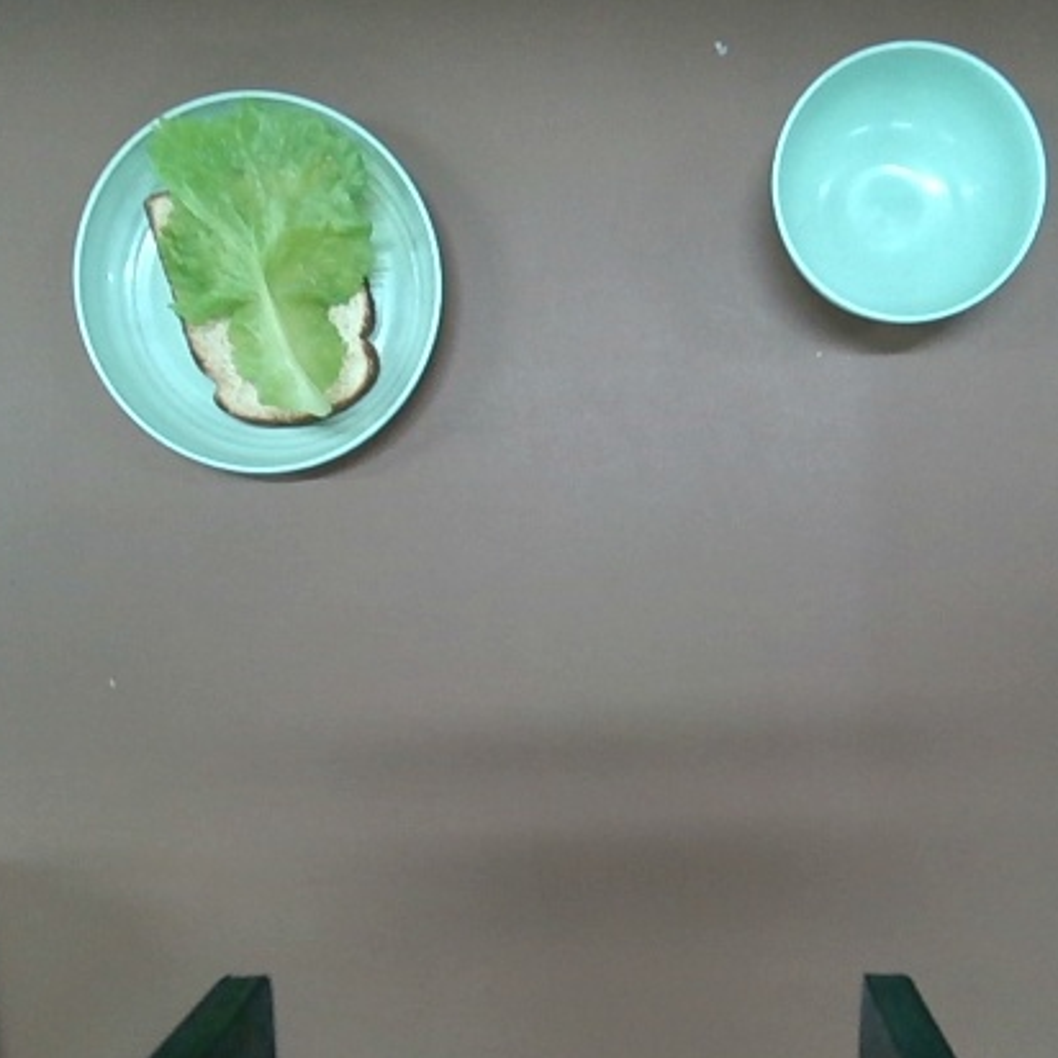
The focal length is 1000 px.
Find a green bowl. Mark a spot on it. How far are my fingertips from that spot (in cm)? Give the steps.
Where the fingertips would meet: pixel (569, 998), depth ≈ 16.4 cm
Green bowl: pixel (912, 160), depth ≈ 52.6 cm
Forward = object depth - fingertip depth = 52.6 - 16.4 = 36.2 cm
Right of the fingertips ≈ 16.0 cm
Down from the fingertips ≈ -30.8 cm
Distance = sqrt(forward^2 + right^2 + down^2) = sqrt(36.2^2 + 16.0^2 + (-30.8)^2) = 50.2 cm
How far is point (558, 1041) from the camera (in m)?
0.59
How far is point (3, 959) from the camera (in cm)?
59.5
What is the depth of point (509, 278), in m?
0.55
